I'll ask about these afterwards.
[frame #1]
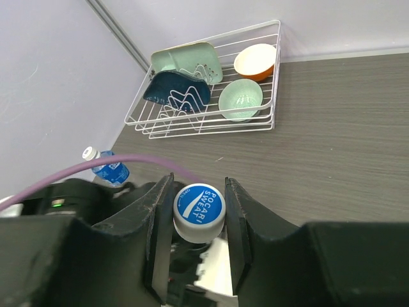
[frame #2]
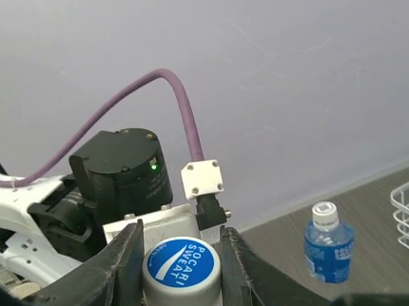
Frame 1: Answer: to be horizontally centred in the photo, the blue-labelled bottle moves right.
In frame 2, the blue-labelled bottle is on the right.
